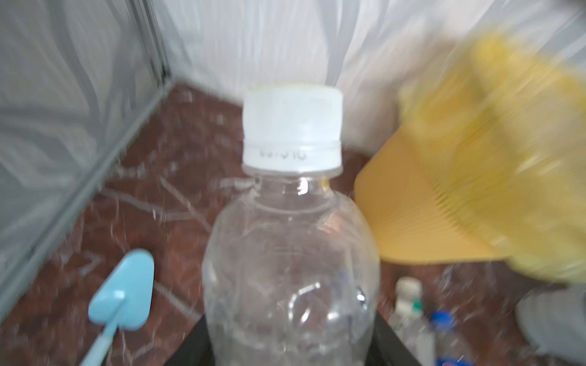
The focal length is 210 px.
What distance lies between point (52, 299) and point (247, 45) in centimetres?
49.4

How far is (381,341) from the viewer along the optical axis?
0.208 feet

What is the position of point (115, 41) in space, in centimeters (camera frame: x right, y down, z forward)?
(-32.8, -24.4, 38.0)

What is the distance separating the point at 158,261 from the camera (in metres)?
0.322

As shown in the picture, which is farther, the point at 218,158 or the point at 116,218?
the point at 218,158

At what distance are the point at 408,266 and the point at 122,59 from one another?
70.5cm

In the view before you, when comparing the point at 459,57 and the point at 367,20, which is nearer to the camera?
the point at 459,57

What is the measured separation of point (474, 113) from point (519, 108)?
3.0 centimetres

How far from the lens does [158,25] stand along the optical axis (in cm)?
42.5

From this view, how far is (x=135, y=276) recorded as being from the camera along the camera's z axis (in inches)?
11.56

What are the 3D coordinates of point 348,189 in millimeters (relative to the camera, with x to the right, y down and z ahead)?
(130, 15, 475)

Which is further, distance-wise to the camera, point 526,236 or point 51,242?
point 51,242

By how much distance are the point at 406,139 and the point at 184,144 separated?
1.325 ft

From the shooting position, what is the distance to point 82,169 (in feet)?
1.280

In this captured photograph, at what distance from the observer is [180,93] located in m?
0.463

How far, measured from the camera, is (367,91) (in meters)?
0.454

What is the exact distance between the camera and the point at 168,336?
289 mm
